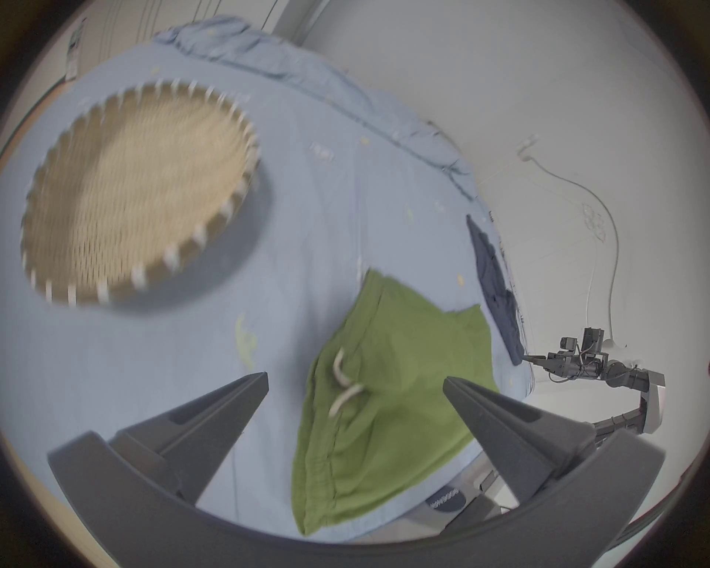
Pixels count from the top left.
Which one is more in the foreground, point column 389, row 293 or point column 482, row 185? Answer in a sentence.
Point column 389, row 293 is closer to the camera.
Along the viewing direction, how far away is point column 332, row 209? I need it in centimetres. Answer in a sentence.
I'd say 28.8 cm.
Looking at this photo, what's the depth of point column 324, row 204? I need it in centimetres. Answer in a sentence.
Point column 324, row 204 sits about 28.2 cm away.
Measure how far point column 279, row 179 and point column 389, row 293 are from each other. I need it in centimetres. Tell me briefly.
Around 23.1 cm, point to point.
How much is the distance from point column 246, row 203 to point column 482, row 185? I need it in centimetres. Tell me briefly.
Roughly 149.0 cm in a straight line.
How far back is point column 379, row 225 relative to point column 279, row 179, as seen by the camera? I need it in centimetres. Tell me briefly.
9.3 cm, approximately.
